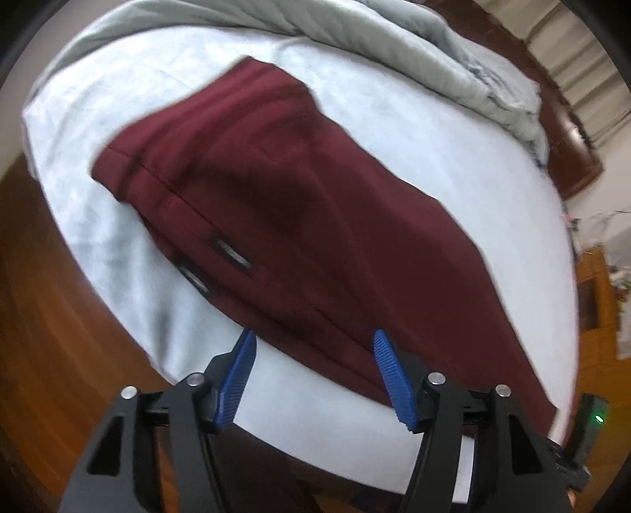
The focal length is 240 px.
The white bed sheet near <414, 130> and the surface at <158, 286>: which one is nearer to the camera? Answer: The surface at <158, 286> is closest.
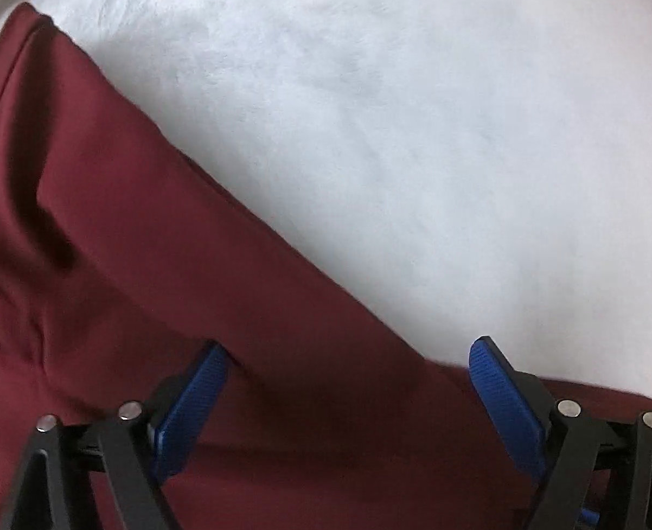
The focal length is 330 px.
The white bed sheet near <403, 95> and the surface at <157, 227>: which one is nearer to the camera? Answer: The surface at <157, 227> is closest.
